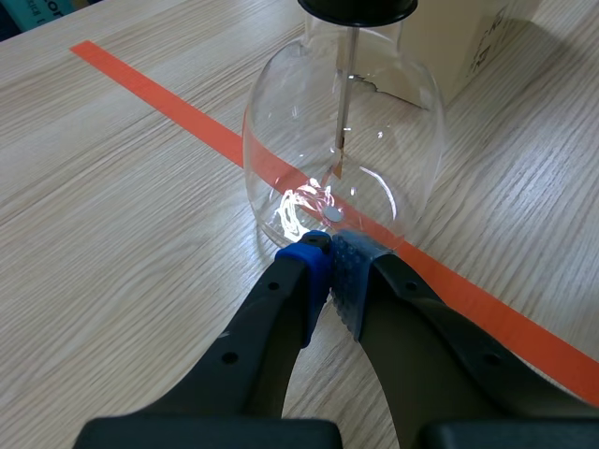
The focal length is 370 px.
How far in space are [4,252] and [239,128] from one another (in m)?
0.16

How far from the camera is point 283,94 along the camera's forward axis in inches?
5.60

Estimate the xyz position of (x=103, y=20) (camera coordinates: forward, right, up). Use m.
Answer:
(0.355, -0.195, 0.207)

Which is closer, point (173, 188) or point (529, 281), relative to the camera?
point (529, 281)

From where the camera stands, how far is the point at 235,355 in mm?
69

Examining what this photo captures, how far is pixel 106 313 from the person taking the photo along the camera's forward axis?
18.3cm

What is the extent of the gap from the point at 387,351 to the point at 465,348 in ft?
0.10

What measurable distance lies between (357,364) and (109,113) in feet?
0.81

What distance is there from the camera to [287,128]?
0.482 ft

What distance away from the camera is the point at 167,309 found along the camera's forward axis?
18.4cm

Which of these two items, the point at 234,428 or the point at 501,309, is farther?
the point at 501,309

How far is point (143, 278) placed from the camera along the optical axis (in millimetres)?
194

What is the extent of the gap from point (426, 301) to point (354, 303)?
32mm

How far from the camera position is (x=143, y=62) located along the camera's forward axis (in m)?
0.31

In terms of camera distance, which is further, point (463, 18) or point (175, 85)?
point (175, 85)

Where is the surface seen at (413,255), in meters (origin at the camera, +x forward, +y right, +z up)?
(0.199, 0.059, -0.013)

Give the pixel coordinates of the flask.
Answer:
(308, 140)

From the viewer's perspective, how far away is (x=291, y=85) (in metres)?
0.14
